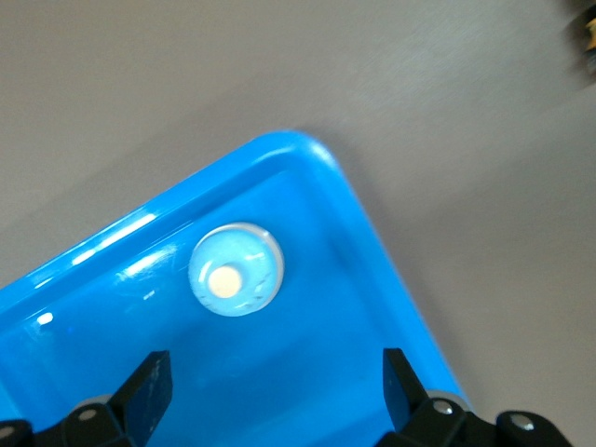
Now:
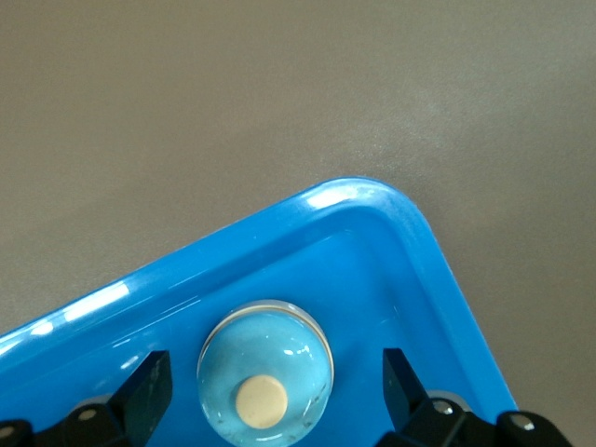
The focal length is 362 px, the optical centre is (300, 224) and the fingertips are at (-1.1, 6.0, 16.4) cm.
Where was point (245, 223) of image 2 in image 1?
[212, 168]
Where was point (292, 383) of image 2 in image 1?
[246, 272]
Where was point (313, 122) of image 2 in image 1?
[260, 88]
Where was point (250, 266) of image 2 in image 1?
[221, 198]
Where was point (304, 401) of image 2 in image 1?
[254, 283]
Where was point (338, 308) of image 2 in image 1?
[288, 228]
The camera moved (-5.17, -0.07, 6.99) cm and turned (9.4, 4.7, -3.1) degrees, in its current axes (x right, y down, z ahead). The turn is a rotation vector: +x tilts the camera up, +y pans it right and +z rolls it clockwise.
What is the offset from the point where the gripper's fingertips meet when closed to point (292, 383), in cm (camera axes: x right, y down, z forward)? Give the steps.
In image 1: (246, 272)
Lens distortion: small
With the camera's turn undone = (246, 272) rotated by (-9.4, -4.7, 3.1) degrees = (208, 332)
Disparity in x = 208 - 292 = -84 px
Pixels from centre = 208 - 300 = -92 px
Depth = (focal length * move right - pixels from centre * move ahead) / disparity = (362 * (-5.17) - (-92) * 6.99) / (-84) = (-1871.54 - (-643.08)) / (-84) = -1228.46 / (-84) = 14.6 cm
Right of the camera = (x - centre x) * depth / focal length = (292 - 300) * 14.6 / 362 = -0.3 cm
Down from the camera = (y - centre y) * depth / focal length = (383 - 224) * 14.6 / 362 = 6.4 cm
Offset = (right, down, depth) - fingertips = (-0.3, 6.4, 14.6) - (-1.1, 6.0, 16.4) = (0.8, 0.4, -1.8) cm
If I closed now, would that point be between the fingertips? yes
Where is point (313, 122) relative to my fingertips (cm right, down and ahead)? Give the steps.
In image 1: (260, 88)
Lens distortion: small
With the camera's turn undone = (260, 88) rotated by (-9.4, -4.7, 3.1) degrees = (238, 149)
Disparity in x = 238 - 313 = -75 px
Pixels from centre = 238 - 300 = -62 px
Depth = (focal length * move right - pixels from centre * move ahead) / disparity = (362 * (-5.17) - (-62) * 6.99) / (-75) = (-1871.54 - (-433.38)) / (-75) = -1438.16 / (-75) = 19.2 cm
Right of the camera = (x - centre x) * depth / focal length = (313 - 300) * 19.2 / 362 = 0.7 cm
Down from the camera = (y - centre y) * depth / focal length = (122 - 224) * 19.2 / 362 = -5.4 cm
Offset = (right, down, depth) - fingertips = (0.7, -5.4, 19.2) - (-1.1, 6.0, 16.4) = (1.8, -11.4, 2.8) cm
If I closed now, would that point be between the fingertips? no
